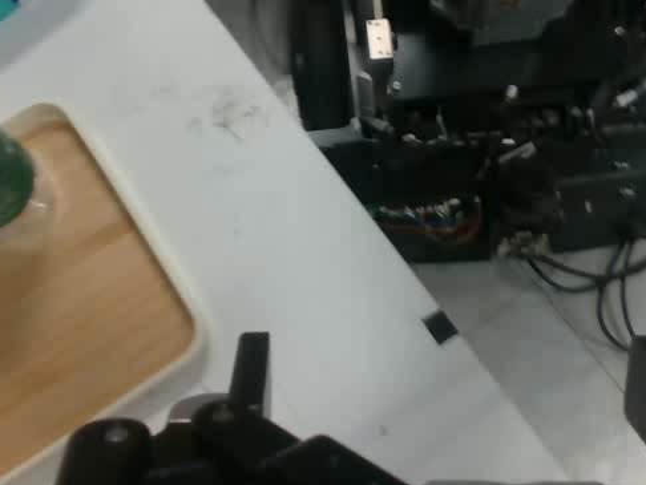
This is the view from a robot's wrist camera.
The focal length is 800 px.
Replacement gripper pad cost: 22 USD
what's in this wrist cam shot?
A white tabletop holds a tray with a green object at its edge, with black gripper parts in front and dark machinery and cables on the floor beyond.
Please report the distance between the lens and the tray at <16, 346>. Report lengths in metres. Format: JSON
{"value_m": 0.482}
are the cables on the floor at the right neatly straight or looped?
Loosely looped
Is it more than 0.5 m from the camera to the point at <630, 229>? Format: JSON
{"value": true}
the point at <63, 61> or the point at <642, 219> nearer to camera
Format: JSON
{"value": "point at <63, 61>"}
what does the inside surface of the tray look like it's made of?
Wood or wood-look material
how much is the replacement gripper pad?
The replacement gripper pad costs 22 USD.
